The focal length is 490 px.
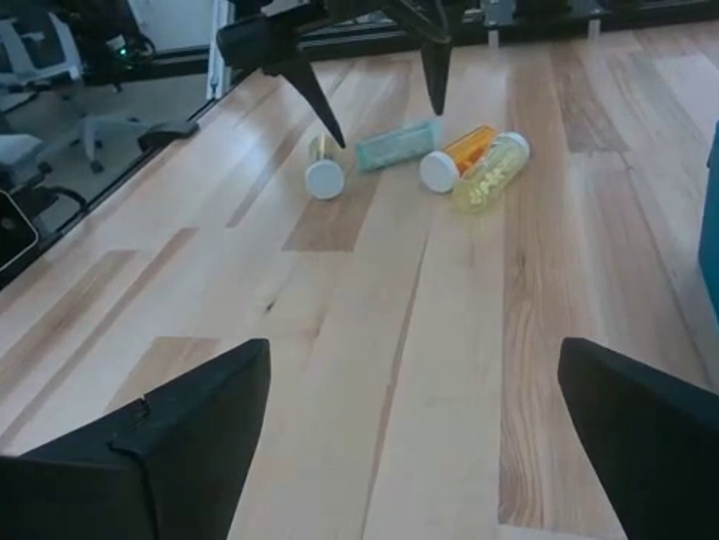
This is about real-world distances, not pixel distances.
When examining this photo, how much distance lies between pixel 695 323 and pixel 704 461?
17.3 centimetres

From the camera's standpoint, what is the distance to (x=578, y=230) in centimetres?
26.9

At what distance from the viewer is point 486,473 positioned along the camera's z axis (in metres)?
0.17

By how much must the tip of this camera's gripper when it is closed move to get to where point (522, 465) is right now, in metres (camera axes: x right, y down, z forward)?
(0.046, 0.051, 0.063)

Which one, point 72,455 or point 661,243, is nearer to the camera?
point 72,455

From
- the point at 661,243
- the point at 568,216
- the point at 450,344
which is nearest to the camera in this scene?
the point at 450,344

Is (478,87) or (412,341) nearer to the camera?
(412,341)

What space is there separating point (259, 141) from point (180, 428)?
41.1 centimetres

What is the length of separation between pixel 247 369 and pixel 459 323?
6.17 inches

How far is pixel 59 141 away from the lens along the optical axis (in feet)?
9.46

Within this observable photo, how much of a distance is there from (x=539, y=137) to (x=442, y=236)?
14.1 centimetres

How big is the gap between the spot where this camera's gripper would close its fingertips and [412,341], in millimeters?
121

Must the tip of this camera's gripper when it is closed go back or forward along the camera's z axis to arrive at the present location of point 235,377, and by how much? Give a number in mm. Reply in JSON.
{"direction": "back", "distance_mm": 24}

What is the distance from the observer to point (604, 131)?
354mm

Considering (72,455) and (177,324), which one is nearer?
(72,455)

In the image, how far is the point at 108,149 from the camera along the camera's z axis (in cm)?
270.4

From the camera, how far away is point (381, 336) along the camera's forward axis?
0.23 metres

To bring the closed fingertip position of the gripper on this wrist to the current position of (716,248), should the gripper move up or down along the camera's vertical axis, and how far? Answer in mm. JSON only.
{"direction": "up", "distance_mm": 28}

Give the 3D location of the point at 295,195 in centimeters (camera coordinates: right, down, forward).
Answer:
(-4.6, -5.4, 35.8)

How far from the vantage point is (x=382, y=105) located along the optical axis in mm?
466

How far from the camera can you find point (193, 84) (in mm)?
644

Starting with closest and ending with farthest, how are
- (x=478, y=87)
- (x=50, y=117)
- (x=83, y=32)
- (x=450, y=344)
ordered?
(x=450, y=344), (x=478, y=87), (x=83, y=32), (x=50, y=117)

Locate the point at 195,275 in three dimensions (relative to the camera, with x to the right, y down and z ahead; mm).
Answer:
(-101, 3, 301)

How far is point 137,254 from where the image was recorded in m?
0.33

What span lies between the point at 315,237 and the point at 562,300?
0.15 meters

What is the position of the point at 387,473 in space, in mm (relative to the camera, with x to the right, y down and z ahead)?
(10, 75, 179)

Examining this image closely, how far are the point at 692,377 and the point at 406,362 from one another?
0.376ft
